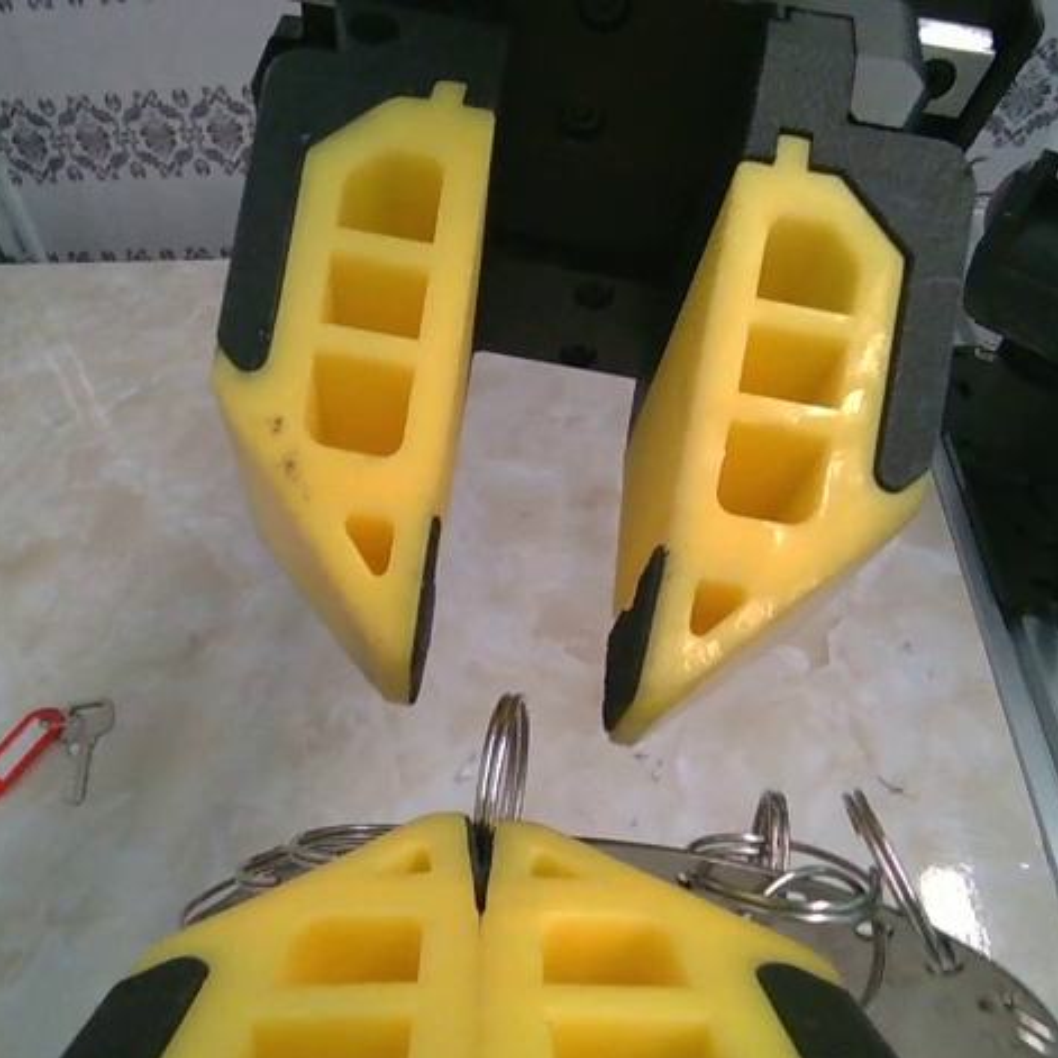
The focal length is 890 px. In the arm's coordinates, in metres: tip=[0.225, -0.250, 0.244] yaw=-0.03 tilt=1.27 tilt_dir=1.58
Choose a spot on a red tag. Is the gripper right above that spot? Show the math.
Red tag: pixel (23, 746)
Where the gripper would land: below the picture
Error right in the picture ≈ -0.228 m
Error up in the picture ≈ 0.177 m
Picture right, in the arm's axes = (cos(yaw), sin(yaw)) = (cos(-0.03), sin(-0.03)) = (1.000, -0.030)
Picture up, in the arm's axes = (-sin(yaw), cos(yaw)) = (0.030, 1.000)
Move = error right × picture right + error up × picture up = -0.228 × (1.000, -0.030) + 0.177 × (0.030, 1.000) = (-0.223, 0.184) m
Target = tip + move = (0.225, -0.250) + (-0.223, 0.184) = (0.002, -0.066) m
Length of the move = √((-0.223)² + 0.184²) = 0.289 m
Lined up (within 0.02 m)? 0.289 ≥ 0.02, so no
